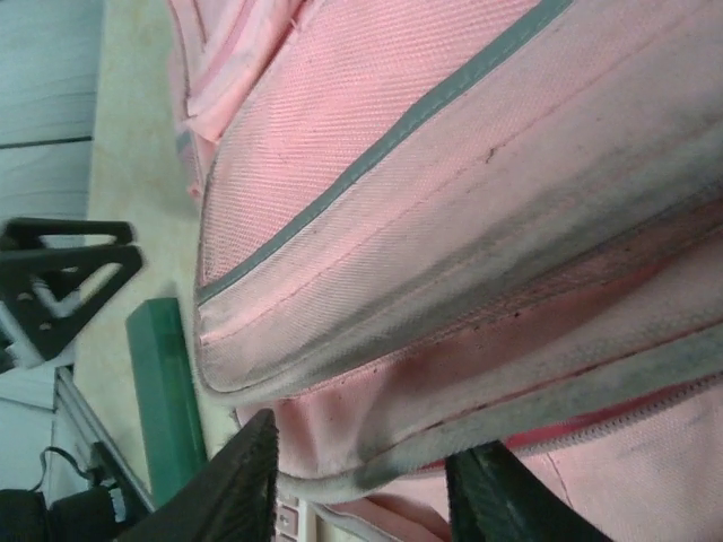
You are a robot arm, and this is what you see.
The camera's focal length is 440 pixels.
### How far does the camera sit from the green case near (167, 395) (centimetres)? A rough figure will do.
Roughly 39 cm

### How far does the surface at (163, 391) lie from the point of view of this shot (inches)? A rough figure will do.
Roughly 15 in

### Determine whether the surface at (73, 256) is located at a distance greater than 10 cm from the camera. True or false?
True

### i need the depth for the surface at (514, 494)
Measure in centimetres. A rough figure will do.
Roughly 6 cm

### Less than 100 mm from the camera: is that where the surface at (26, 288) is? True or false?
False

